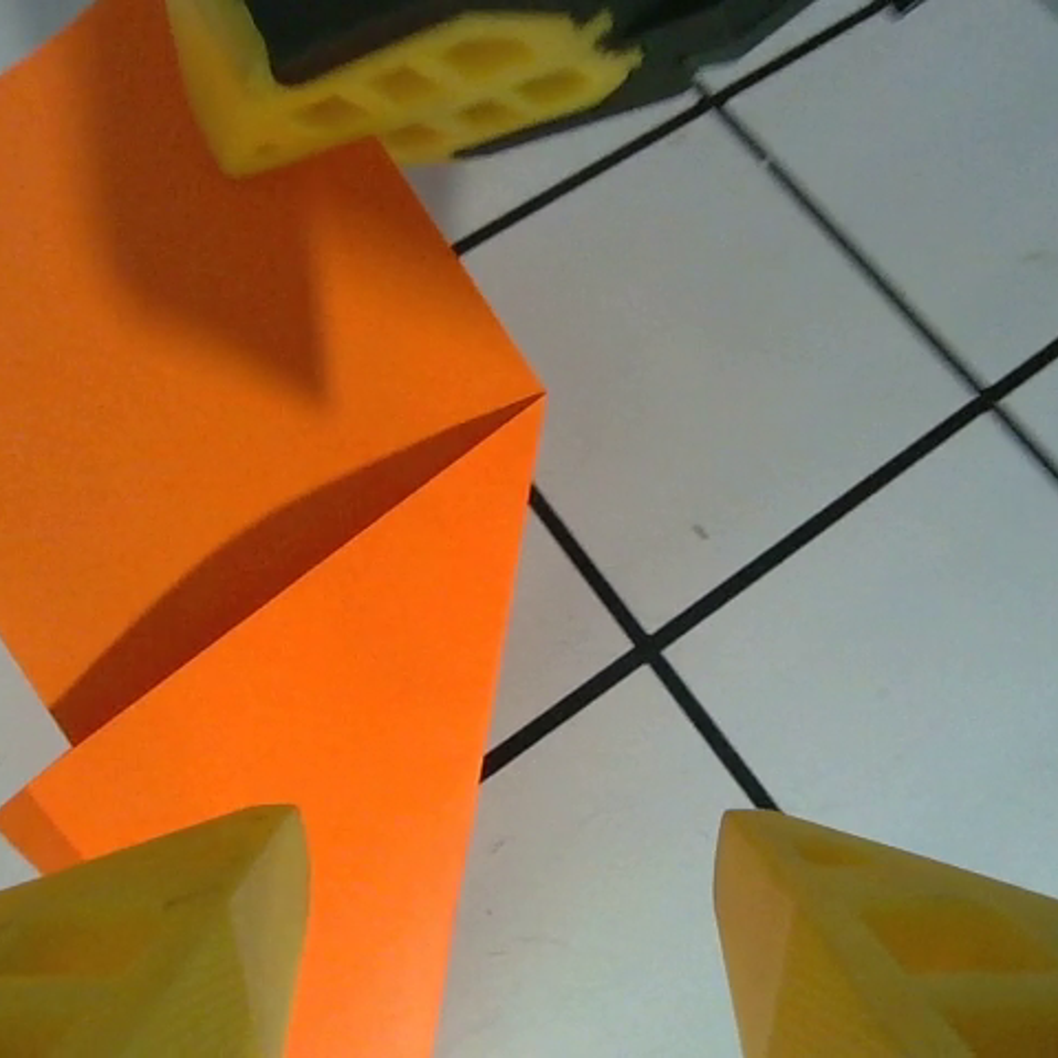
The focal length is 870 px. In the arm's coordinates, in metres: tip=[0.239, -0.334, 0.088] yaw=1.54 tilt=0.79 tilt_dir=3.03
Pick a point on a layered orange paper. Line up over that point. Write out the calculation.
Layered orange paper: at (208, 424)
Going straight down, the gripper lands at: (476, 841)
Offset right in the picture ~ -0.042 m
Offset up in the picture ~ 0.058 m
Picture right, in the arm's axes = (cos(yaw), sin(yaw)) = (cos(1.54), sin(1.54)) = (0.031, 1.000)
Picture up, in the arm's axes = (-sin(yaw), cos(yaw)) = (-1.000, 0.031)
Move = offset right * picture right + offset up * picture up = -0.042 * (0.031, 1.000) + 0.058 * (-1.000, 0.031) = (-0.059, -0.040) m
Target = tip + move = (0.239, -0.334) + (-0.059, -0.040) = (0.180, -0.374) m
Length of the move = sqrt((-0.059)**2 + (-0.040)**2) = 0.071 m
Lined up to begin with (within 0.02 m)? 0.071 >= 0.02, so no
